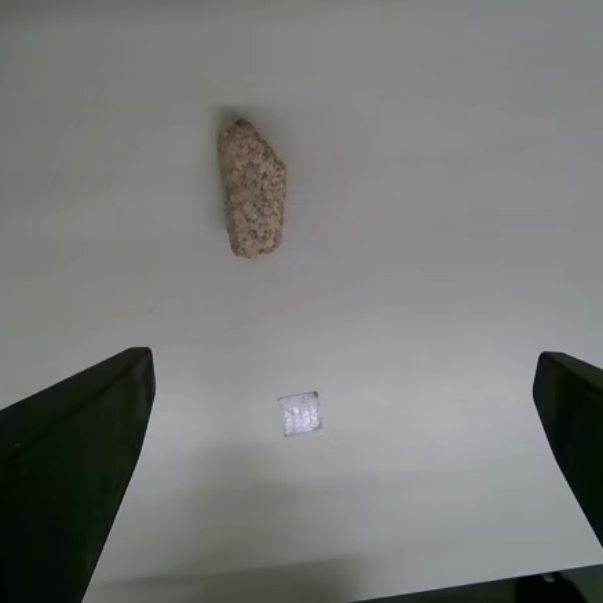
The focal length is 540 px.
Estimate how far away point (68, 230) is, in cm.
27.9
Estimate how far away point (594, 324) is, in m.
0.336
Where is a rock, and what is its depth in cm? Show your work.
Pixel: (252, 170)
Endpoints: (248, 122), (261, 253)
Apparent span = √((261 - 248)² + (253 - 122)²) = 132 px
Actual span ≈ 6.8 cm
Distance from the camera = focal length · actual span / apparent span = 540 · 6.8 / 132 = 27.8 cm
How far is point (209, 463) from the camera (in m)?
0.320
